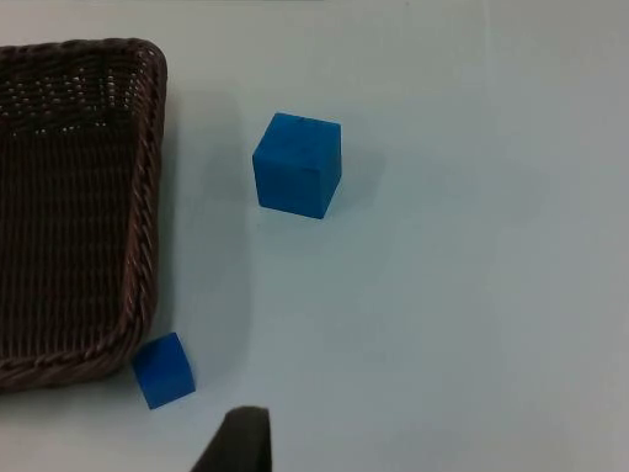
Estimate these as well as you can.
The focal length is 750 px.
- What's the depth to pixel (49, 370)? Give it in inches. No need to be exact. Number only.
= 16
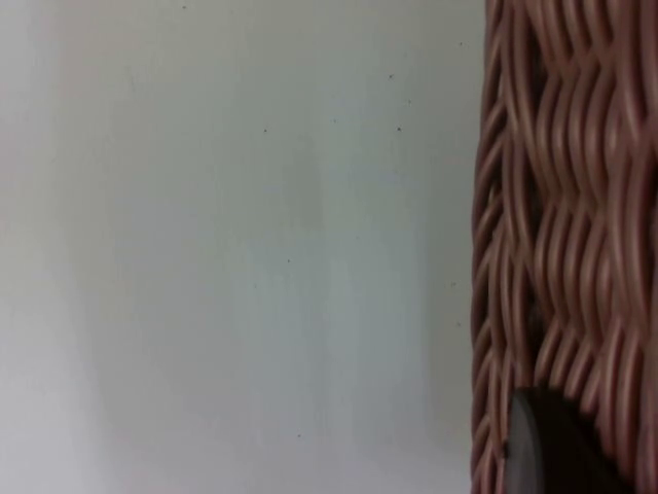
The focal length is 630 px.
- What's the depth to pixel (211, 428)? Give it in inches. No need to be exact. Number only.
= 10
